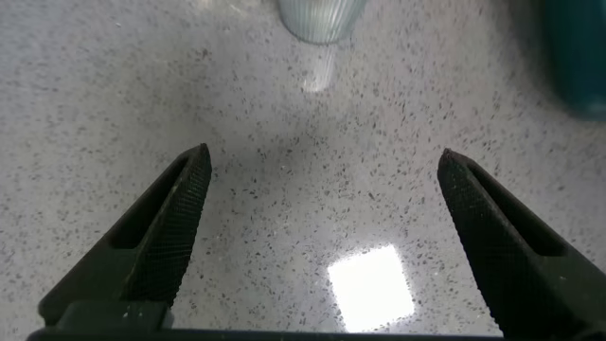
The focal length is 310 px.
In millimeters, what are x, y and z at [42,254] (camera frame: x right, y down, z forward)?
(-209, 70, 248)

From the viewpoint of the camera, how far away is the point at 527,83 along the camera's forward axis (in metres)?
0.271

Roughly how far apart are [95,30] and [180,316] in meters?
0.254

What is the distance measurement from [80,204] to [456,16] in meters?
0.364

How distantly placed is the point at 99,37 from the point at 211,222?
18.8 cm

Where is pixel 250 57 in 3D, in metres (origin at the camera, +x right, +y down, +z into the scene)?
(-0.041, -0.097, 0.265)

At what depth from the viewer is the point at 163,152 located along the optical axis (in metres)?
0.257

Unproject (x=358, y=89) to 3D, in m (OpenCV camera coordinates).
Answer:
(0.053, -0.069, 0.266)

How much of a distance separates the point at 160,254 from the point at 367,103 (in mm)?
224

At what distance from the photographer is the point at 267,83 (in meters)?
0.264

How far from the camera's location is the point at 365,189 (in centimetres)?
26.0

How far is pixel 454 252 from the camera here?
0.849 feet

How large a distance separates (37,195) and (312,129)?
0.776 ft

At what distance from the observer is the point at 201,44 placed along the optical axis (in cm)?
26.5

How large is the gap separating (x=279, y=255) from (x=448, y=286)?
0.145m

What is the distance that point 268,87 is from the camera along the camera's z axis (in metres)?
0.264

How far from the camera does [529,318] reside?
7.2 centimetres

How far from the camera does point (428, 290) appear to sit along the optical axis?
25.6cm
